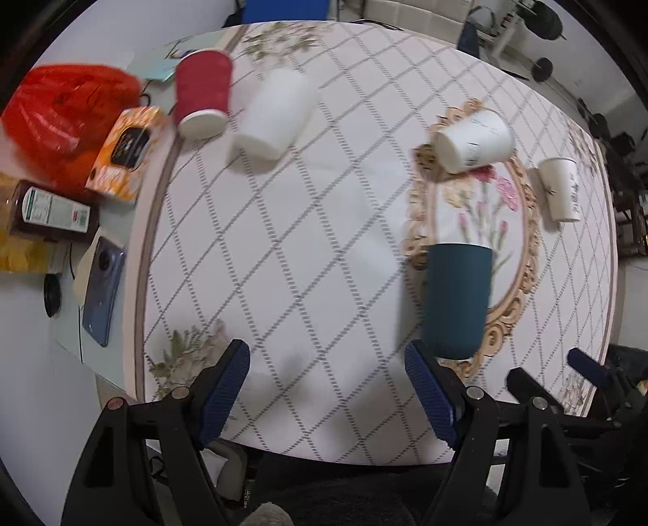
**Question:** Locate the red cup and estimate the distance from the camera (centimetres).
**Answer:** <203, 94>, 20.4 cm

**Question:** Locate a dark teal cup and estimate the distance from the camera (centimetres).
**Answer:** <457, 299>, 19.4 cm

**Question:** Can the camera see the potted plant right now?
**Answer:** no

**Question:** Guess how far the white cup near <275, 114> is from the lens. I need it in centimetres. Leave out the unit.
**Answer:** 20.5

